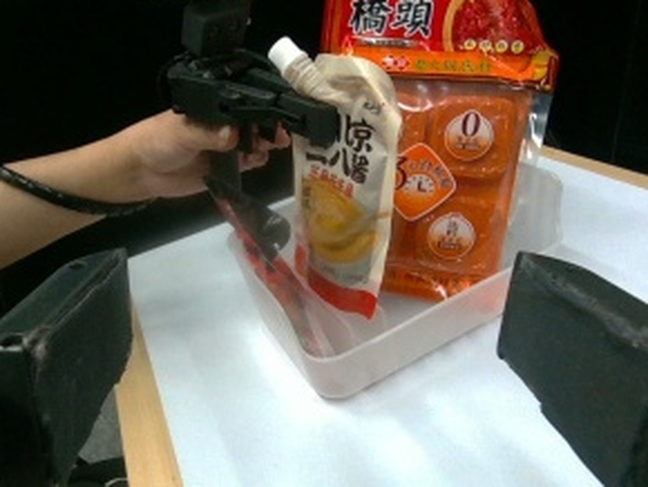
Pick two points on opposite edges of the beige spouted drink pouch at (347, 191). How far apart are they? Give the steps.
True size ≈ 17.1 cm
Opposite edges: (331, 57), (363, 314)
Size in pixels = √((363 - 331)² + (314 - 57)²) = 259 px
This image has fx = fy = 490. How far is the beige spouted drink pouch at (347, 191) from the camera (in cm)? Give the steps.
Distance = focal length × true size / size in pixels = 490 × 17.1 / 259 = 32.4 cm
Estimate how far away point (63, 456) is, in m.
0.073
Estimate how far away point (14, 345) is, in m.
0.065
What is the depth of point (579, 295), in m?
0.072
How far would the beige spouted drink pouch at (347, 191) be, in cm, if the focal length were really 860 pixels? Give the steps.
Distance = focal length × true size / size in pixels = 860 × 17.1 / 259 = 56.8 cm
